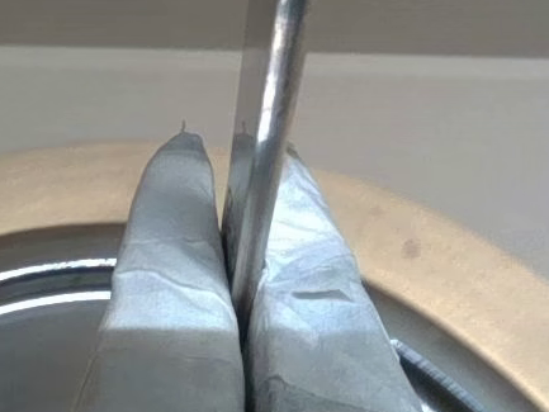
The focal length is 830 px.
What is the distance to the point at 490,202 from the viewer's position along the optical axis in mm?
257

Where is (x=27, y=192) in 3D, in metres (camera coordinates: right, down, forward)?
(-0.069, -0.004, 0.221)

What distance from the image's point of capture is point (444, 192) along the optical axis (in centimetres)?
25.7

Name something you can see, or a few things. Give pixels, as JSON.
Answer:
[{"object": "bronze flange", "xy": [540, 312]}]

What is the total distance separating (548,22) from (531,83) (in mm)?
20

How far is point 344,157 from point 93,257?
87mm

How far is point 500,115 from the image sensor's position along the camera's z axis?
27.6 cm

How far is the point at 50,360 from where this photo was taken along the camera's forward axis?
200 mm

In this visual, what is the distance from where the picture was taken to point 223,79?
0.885 ft

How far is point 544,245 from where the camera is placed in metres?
0.251

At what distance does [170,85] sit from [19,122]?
1.97 inches

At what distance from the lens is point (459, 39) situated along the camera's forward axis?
0.282 meters

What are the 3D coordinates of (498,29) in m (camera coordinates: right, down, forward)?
(0.071, -0.057, 0.281)

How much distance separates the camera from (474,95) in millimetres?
280
